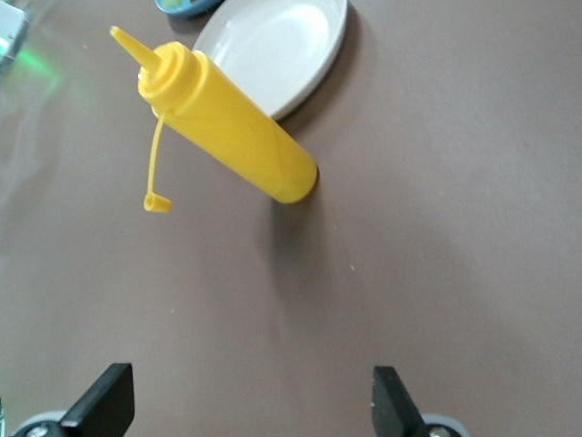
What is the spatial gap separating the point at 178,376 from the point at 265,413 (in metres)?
0.097

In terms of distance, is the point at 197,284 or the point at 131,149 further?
the point at 131,149

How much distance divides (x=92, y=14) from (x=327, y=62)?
25.07 inches

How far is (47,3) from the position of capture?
94.5cm

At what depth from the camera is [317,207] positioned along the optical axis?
326mm

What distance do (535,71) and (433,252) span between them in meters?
0.137

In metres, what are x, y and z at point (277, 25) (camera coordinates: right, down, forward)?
(-0.014, -0.202, 0.430)

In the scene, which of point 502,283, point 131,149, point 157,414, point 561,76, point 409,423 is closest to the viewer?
point 409,423

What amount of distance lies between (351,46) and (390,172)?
0.137 meters

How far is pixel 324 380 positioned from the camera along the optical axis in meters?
0.272

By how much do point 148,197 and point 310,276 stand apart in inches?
5.45

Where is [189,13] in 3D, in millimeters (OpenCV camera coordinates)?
(-131, -263, 524)

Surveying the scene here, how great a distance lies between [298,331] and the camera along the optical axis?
0.296 metres

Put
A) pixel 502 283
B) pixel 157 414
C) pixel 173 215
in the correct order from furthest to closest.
pixel 173 215 > pixel 157 414 > pixel 502 283

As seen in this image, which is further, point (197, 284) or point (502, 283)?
point (197, 284)

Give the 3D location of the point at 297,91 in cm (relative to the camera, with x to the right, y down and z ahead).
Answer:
(0.6, -10.6, 34.3)

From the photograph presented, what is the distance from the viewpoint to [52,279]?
20.28 inches

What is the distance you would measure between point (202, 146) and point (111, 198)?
0.290 m

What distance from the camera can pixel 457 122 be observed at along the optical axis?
0.942 ft

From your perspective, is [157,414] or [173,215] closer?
[157,414]

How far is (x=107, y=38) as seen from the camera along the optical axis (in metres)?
0.681

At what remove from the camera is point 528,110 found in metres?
0.263

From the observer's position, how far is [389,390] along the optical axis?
128 millimetres
